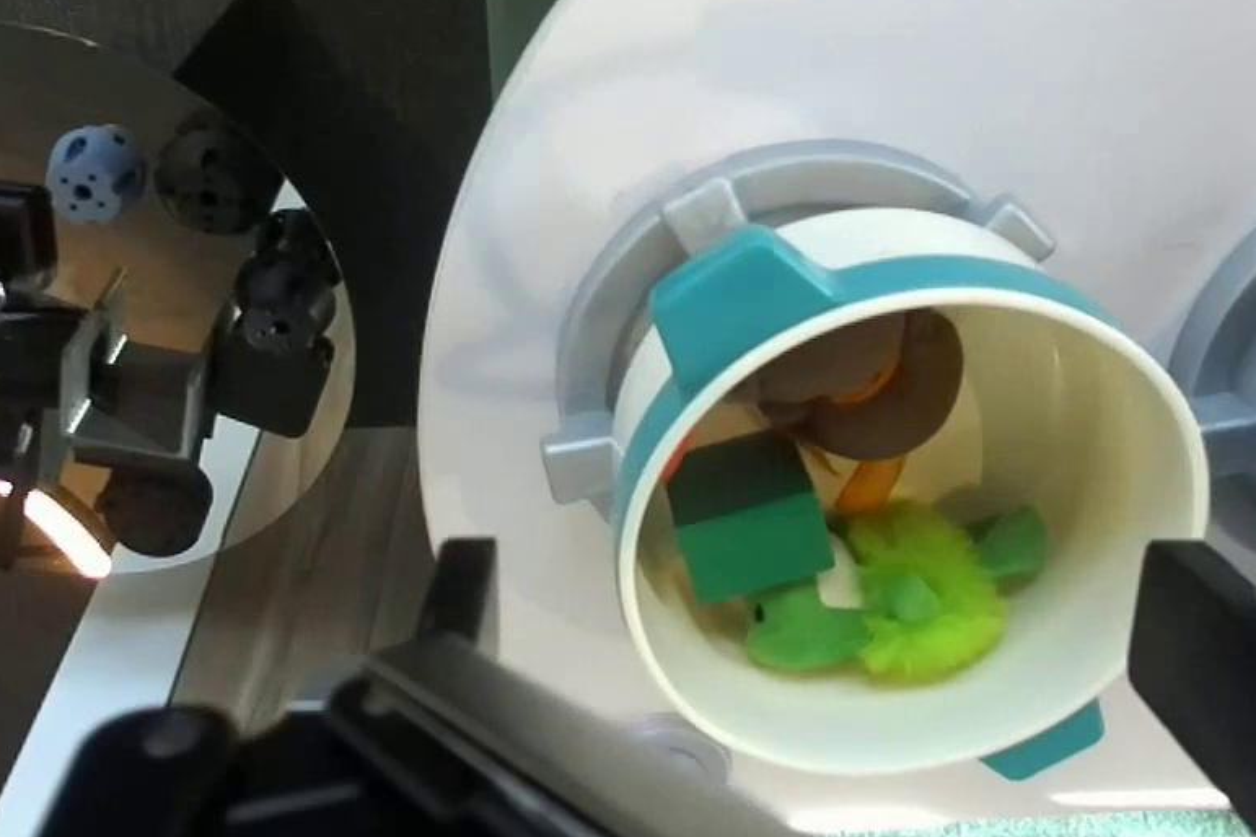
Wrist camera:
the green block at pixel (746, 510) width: 3.3 centimetres.
